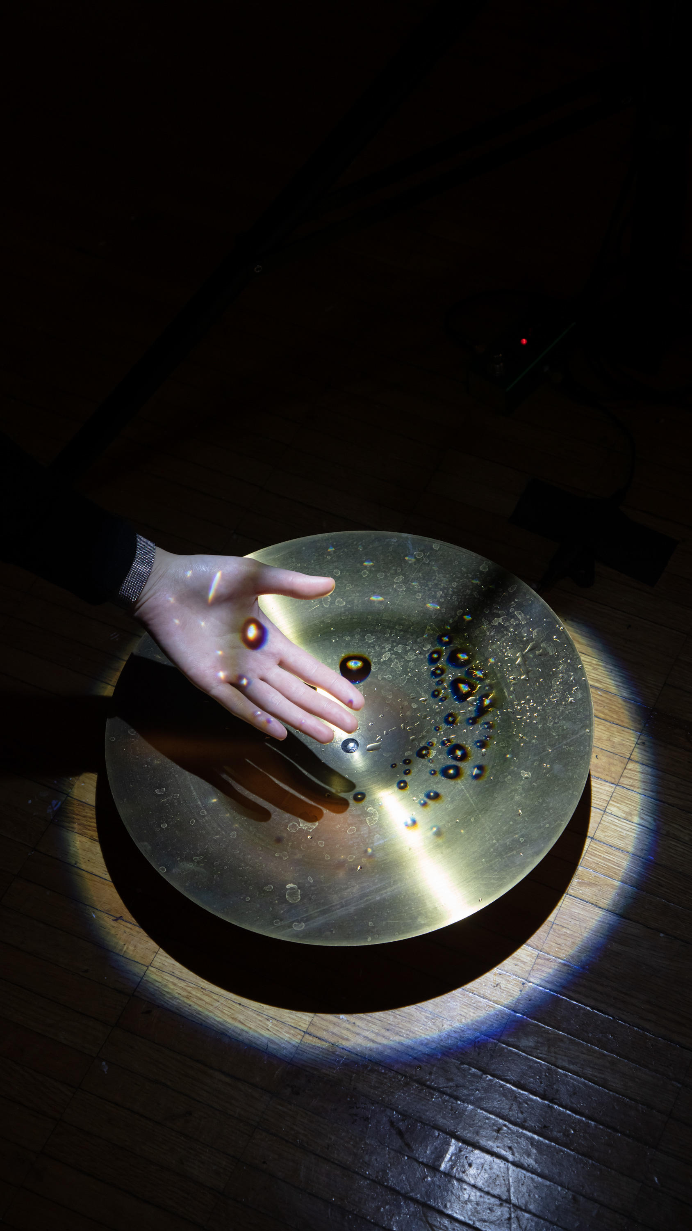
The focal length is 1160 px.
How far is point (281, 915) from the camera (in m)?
0.746
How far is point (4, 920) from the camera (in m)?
0.869
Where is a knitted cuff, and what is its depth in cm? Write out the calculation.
Location: (137, 574)
Edge pixels: (123, 606), (149, 541)
Size in pixels = √((149 − 123)² + (606 − 541)²) = 70 px
Actual size ≈ 5.0 cm
Depth = focal length × actual size / size in pixels = 1160 × 5.0 / 70 = 82.9 cm
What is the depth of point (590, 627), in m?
0.955
